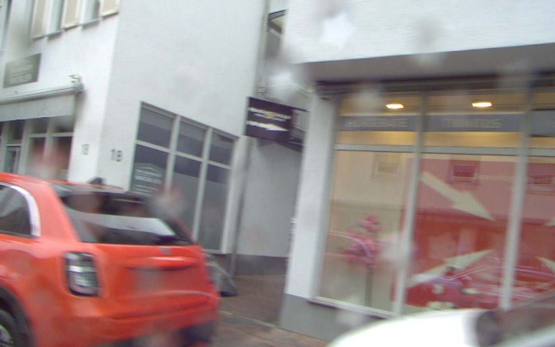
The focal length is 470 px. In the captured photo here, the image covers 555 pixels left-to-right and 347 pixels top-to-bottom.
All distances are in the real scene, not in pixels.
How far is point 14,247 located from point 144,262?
0.82 metres

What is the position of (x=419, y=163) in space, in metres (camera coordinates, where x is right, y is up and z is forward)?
(1.71, 0.11, 5.75)

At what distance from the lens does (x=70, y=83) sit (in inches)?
368

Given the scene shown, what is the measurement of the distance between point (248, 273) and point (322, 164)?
5755mm

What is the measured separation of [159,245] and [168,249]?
0.08 m

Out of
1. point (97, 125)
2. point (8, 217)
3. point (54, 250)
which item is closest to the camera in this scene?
point (54, 250)

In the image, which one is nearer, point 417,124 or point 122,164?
point 417,124

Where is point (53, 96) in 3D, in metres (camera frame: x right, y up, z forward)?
(-4.32, 1.42, 9.15)

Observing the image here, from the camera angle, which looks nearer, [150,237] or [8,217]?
[8,217]

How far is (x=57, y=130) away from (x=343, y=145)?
619 centimetres

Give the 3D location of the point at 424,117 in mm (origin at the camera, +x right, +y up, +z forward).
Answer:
(1789, 650, 5818)

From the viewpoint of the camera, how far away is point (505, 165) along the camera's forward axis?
6207 mm

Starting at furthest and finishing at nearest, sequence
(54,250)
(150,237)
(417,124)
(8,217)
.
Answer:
(417,124) → (150,237) → (8,217) → (54,250)

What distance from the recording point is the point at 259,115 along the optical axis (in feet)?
21.5

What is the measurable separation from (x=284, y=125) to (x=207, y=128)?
4.03 metres

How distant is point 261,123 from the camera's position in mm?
6544

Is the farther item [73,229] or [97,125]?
[97,125]

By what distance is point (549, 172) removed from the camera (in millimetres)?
5915

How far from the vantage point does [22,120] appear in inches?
391

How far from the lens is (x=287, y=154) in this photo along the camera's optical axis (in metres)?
12.6

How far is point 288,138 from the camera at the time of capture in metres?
6.64

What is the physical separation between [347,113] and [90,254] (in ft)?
15.7

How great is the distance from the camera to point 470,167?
21.0ft
